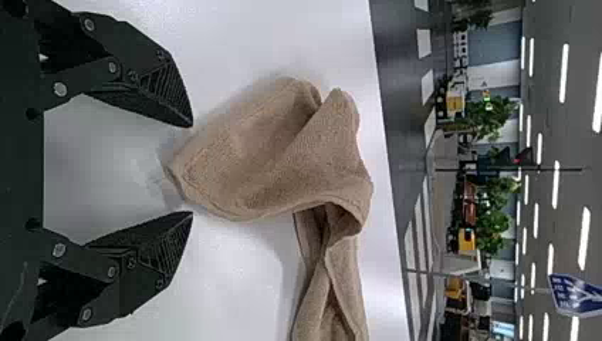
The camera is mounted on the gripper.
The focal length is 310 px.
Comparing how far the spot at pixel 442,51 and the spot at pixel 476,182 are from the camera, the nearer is the spot at pixel 442,51.
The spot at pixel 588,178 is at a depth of 17.5 feet.
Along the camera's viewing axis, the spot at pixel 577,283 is 9.0 feet out.
